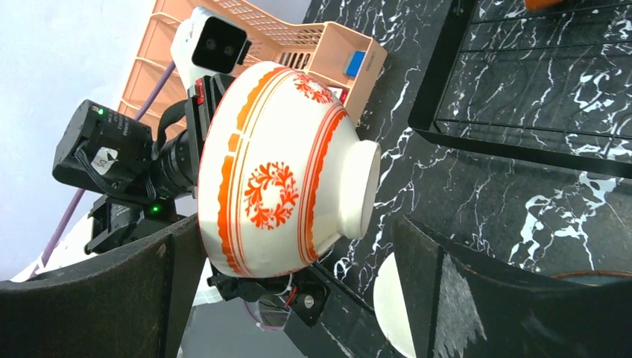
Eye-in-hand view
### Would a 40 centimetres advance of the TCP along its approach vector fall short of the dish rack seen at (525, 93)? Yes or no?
No.

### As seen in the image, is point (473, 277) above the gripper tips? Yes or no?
No.

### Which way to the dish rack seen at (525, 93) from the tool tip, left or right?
right

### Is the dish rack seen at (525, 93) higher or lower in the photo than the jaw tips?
Higher.

